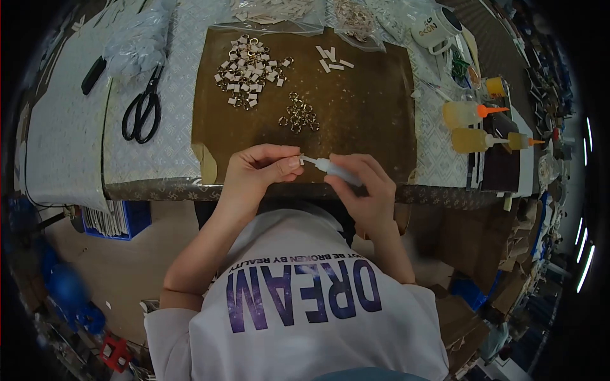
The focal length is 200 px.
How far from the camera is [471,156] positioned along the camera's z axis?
414 mm

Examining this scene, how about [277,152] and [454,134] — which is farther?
[454,134]

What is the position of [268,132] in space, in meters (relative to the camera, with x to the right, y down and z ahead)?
(-0.054, -0.109, 0.319)

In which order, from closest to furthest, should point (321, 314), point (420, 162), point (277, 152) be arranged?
point (321, 314), point (277, 152), point (420, 162)

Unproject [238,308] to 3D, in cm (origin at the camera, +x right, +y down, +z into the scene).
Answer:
(-6.0, 10.7, 16.1)

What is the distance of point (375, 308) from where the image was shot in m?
0.188

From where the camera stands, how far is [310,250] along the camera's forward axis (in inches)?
9.30

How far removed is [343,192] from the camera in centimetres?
25.4

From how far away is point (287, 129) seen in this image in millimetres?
320

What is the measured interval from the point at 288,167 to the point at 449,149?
451 mm

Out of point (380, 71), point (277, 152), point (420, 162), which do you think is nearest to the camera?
point (277, 152)

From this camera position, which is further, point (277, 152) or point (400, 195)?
point (400, 195)

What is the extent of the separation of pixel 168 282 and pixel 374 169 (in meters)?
0.365

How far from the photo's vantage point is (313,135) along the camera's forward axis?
0.331m

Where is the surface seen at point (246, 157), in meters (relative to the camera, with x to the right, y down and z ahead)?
(-0.070, -0.051, 0.243)

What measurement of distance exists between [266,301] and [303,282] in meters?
0.047

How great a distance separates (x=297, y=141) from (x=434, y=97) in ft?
1.267

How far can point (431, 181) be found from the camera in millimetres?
390

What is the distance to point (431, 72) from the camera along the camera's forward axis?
0.354 meters

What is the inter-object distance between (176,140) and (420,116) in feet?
1.701

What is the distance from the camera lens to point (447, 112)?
376mm

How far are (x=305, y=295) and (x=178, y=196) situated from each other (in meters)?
0.301
